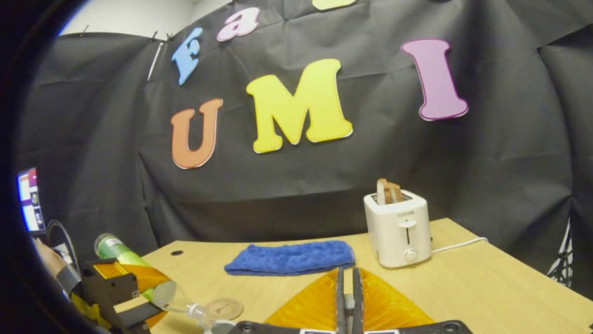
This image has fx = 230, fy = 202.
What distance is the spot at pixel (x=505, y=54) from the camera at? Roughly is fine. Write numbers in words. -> four hundred seventy-seven millimetres
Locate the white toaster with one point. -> (x=398, y=228)
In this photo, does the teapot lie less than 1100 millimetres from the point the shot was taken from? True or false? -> no teapot visible
